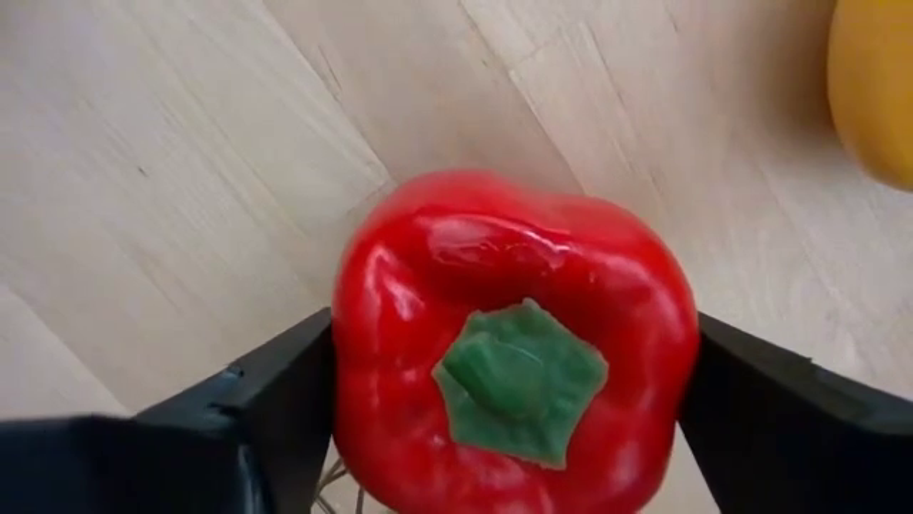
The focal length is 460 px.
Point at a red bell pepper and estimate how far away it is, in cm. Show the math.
Location: (514, 343)
Edge pixels: (334, 341), (696, 341)
Span in pixels = 696 - 334 = 362 px
Actual span ~ 6.6 cm
Distance = focal length * actual span / span in pixels = 460 * 6.6 / 362 = 8.4 cm
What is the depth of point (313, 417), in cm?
8.2
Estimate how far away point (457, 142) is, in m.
0.143
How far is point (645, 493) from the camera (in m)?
0.085
